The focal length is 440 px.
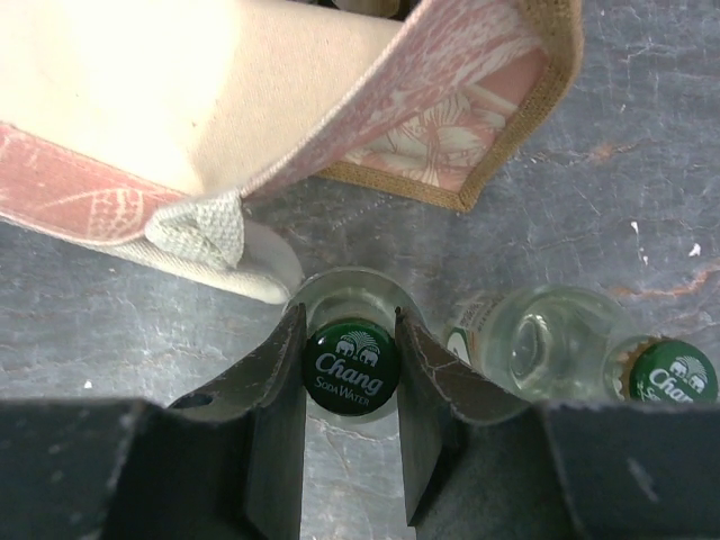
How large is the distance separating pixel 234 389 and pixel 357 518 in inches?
8.94

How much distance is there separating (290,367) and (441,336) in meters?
0.209

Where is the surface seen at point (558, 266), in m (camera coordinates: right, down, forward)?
(0.136, -0.004, 0.299)

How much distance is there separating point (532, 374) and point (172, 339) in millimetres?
215

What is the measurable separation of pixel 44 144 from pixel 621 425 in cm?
18.9

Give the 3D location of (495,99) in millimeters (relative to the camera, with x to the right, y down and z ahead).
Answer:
(59, -75, 191)

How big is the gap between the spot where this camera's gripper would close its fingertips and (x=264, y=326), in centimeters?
14.7

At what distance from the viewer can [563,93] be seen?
0.524 feet

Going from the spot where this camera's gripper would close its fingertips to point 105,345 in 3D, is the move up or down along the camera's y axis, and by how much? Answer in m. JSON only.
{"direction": "down", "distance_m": 0.030}

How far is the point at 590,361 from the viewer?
0.146m

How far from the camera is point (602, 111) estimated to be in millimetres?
309

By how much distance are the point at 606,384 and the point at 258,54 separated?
155mm

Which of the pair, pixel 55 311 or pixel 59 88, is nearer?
pixel 59 88

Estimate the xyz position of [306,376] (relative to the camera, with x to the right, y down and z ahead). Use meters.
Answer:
(-0.011, 0.021, 0.089)

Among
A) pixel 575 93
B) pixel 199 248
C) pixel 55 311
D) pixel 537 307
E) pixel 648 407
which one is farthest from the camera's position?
pixel 575 93

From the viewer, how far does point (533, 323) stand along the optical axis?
6.89 inches

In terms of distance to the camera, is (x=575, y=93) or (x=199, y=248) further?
(x=575, y=93)

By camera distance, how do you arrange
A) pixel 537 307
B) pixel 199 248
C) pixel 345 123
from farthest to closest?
pixel 537 307 > pixel 199 248 > pixel 345 123

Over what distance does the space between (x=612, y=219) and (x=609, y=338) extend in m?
0.195

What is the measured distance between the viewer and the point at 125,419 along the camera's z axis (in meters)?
0.033

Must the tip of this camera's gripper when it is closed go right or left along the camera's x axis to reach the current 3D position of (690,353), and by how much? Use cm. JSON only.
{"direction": "right", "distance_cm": 9.8}

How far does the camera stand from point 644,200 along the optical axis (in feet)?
1.006

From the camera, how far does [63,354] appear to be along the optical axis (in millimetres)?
273

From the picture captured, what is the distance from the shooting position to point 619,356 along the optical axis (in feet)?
0.441

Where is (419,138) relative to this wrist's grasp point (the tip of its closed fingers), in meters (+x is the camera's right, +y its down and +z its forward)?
(0.033, -0.087, 0.082)

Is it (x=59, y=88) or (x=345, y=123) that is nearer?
(x=345, y=123)

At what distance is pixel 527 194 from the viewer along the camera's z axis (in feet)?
0.987
